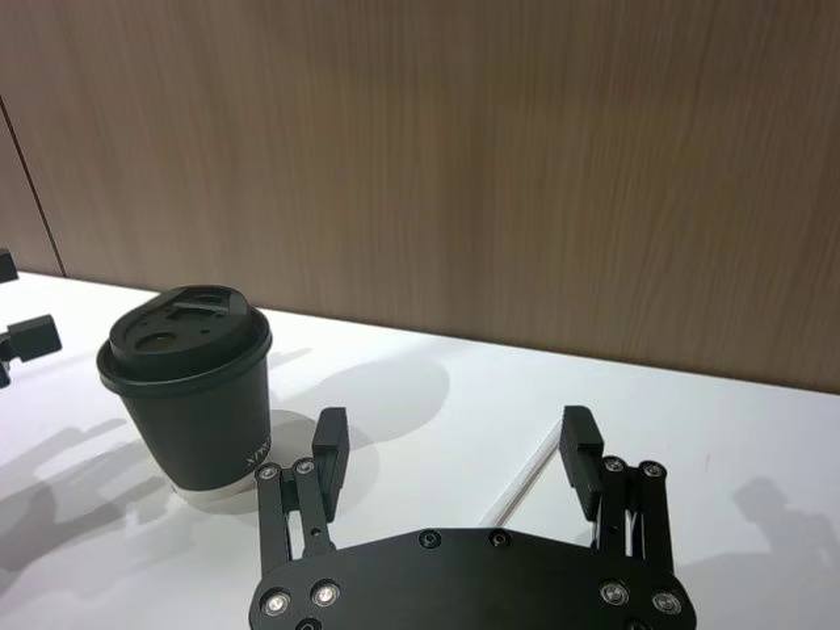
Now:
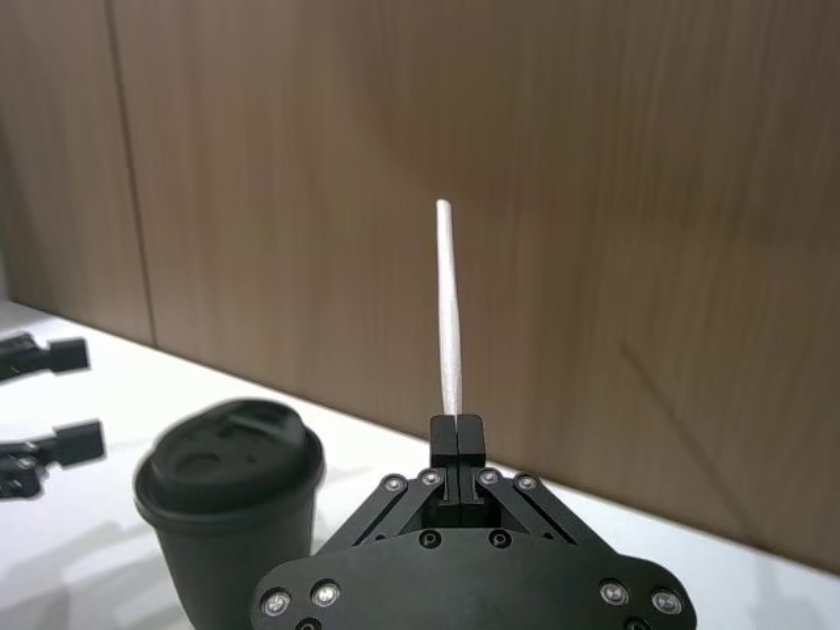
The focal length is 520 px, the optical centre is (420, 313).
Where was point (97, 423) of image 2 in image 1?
[48, 316]
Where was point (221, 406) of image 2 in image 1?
[162, 297]
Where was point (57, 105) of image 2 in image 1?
out of view
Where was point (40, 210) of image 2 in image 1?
out of view
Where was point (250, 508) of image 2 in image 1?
[211, 369]
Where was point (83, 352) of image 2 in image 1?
[11, 264]
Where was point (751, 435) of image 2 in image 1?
[624, 271]
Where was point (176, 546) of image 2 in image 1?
[145, 410]
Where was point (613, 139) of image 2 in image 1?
[494, 16]
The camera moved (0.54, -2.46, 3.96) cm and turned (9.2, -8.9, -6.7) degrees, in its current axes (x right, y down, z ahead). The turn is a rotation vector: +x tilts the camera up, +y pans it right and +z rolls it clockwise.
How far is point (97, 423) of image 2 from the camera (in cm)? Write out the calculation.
Same point in image 1: (48, 316)
Lens distortion: small
Without the rotation = (48, 316) rotated by (-9.2, 8.9, 6.7) degrees = (154, 361)
Disparity in y = 361 − 423 = -62 px
Pixels from centre = 361 − 313 = 48 px
Depth = (focal length × move down − pixels from centre × move ahead) ÷ disparity = (520 × (-2.46) − 48 × 3.96) ÷ (-62) = (-1279.2 − 190.08) ÷ (-62) = -1469.28 ÷ (-62) = 23.7 cm
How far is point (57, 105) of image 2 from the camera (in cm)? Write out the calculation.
Same point in image 1: out of view, so can't triangulate
Depth ≈ 60.0 cm
